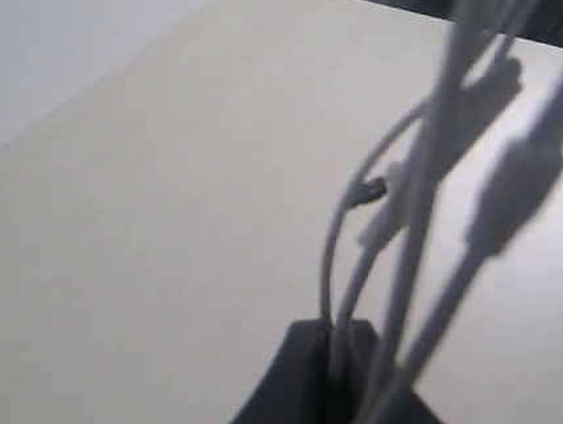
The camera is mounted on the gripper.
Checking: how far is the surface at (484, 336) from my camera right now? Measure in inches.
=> The distance from the camera to the surface at (484, 336) is 21.0 inches.
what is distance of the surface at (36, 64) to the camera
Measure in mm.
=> Relative to the camera, the surface at (36, 64) sits at a depth of 727 millimeters.
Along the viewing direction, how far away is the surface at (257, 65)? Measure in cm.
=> The z-distance from the camera to the surface at (257, 65) is 84.6 centimeters.
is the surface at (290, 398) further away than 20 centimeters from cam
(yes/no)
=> No.
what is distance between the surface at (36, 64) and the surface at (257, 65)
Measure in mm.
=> Going straight from the surface at (36, 64) to the surface at (257, 65) covers 265 millimeters.
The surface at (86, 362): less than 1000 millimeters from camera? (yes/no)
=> Yes.
